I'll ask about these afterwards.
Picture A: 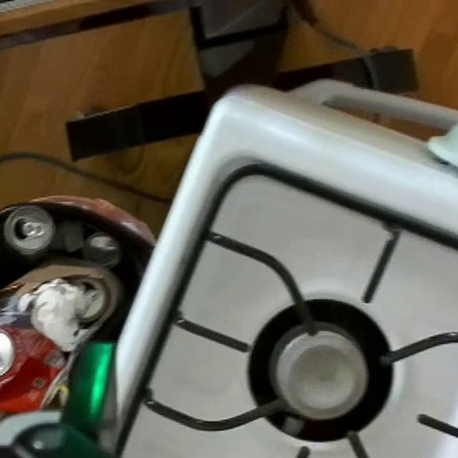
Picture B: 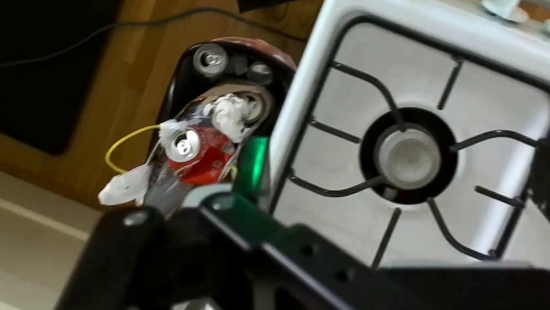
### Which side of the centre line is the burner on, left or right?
right

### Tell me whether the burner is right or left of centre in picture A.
right

